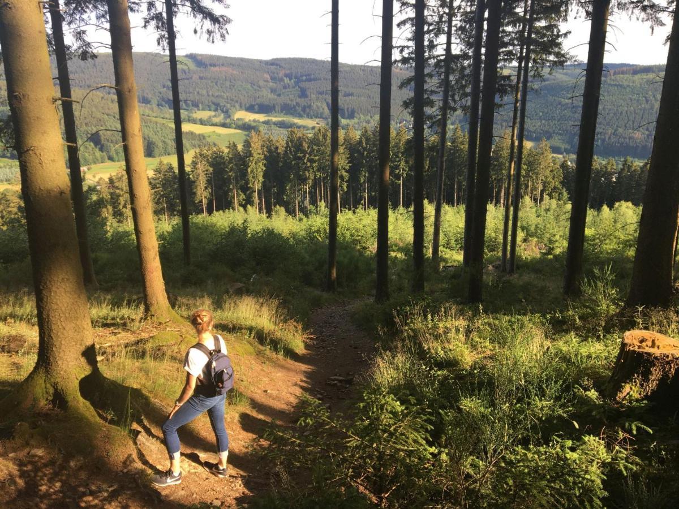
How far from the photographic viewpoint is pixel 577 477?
8.85ft

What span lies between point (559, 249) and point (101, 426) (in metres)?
25.0

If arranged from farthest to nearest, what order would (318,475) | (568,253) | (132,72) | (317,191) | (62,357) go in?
(317,191), (568,253), (132,72), (62,357), (318,475)

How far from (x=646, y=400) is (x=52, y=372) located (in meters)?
6.03

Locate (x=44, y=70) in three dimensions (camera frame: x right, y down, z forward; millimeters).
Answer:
(-2887, -1800, 3635)

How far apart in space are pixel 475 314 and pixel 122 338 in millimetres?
7328

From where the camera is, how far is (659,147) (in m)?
6.50

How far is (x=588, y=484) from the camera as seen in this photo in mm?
2615

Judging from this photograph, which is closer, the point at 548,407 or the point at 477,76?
the point at 548,407

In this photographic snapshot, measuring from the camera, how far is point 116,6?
662 centimetres

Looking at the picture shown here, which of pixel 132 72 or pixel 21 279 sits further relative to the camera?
pixel 21 279

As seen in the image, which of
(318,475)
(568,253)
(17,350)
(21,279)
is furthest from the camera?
(21,279)

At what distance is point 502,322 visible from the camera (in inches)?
282

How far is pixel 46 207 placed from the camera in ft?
12.0

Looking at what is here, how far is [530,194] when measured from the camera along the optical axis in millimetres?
61781

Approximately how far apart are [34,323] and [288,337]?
539cm

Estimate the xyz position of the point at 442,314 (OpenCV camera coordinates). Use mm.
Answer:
(2245, 1298, 8062)

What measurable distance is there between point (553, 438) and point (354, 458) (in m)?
1.74

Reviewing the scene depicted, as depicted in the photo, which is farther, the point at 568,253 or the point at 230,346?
the point at 568,253

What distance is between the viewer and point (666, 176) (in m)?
6.41

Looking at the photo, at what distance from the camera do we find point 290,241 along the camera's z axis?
2195 cm

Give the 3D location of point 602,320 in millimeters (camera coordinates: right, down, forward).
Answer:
(4701, 1189, 6633)

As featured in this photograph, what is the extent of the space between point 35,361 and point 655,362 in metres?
7.74
